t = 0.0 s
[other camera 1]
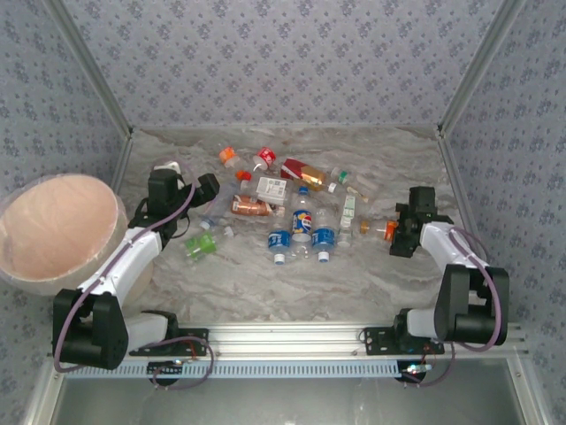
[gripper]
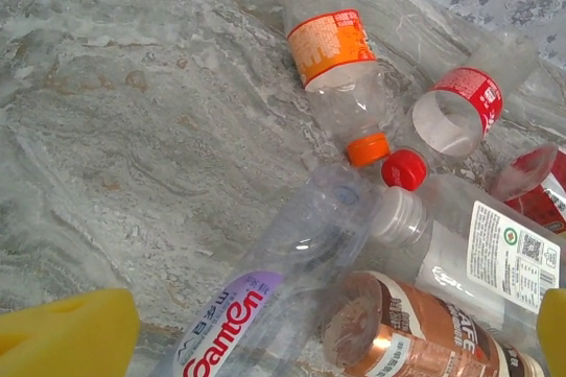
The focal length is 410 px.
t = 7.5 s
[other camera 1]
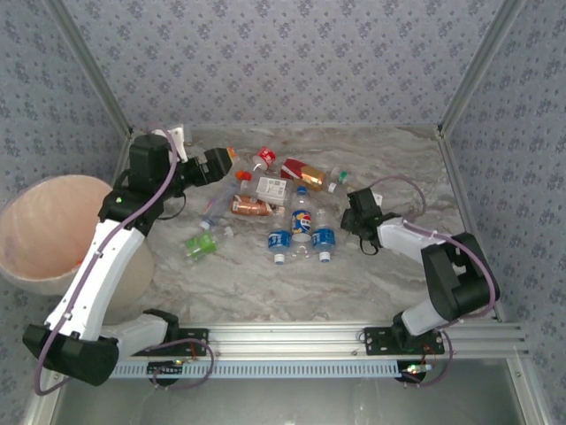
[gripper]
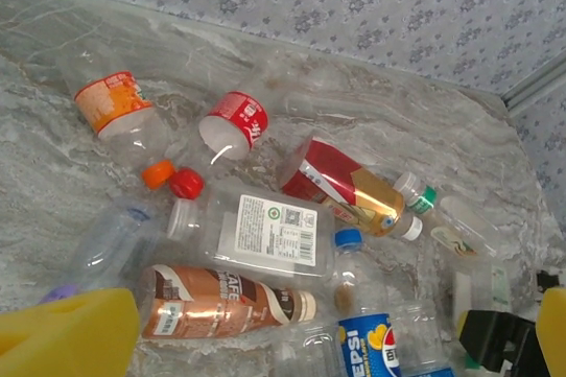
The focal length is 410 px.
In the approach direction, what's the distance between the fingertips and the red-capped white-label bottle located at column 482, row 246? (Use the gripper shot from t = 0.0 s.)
157 millimeters in the pointing direction.
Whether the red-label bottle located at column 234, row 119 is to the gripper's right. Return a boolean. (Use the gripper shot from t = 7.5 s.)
false
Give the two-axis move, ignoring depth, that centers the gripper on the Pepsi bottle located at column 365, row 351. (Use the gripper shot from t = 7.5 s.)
It needs 30 millimeters right and 262 millimeters down.
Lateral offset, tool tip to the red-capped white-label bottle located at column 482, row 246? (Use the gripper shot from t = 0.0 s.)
100 millimeters right.
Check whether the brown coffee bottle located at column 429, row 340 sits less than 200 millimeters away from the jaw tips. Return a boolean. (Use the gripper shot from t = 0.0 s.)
true
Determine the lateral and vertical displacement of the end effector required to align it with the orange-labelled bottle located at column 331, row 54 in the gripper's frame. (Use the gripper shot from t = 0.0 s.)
I'd say 4 millimeters left and 13 millimeters up.
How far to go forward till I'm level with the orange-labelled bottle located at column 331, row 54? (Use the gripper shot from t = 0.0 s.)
Around 228 millimeters to go.
